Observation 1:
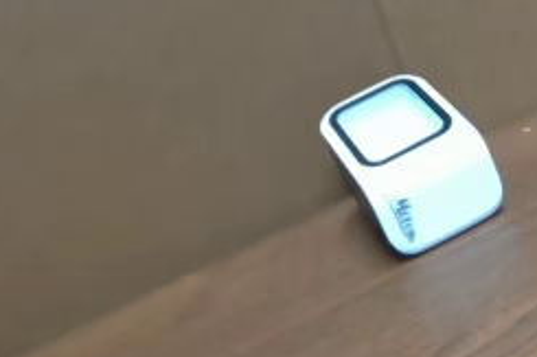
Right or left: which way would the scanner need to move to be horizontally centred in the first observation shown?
Left
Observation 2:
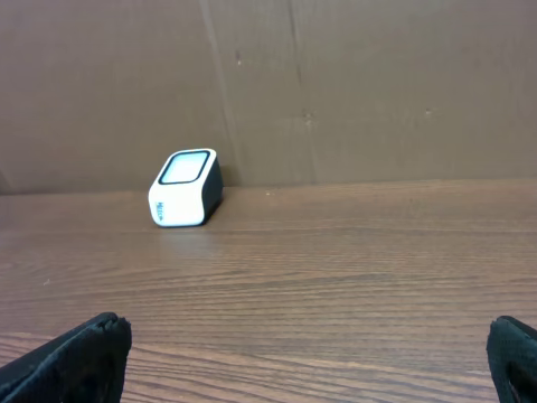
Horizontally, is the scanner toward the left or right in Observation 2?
Left
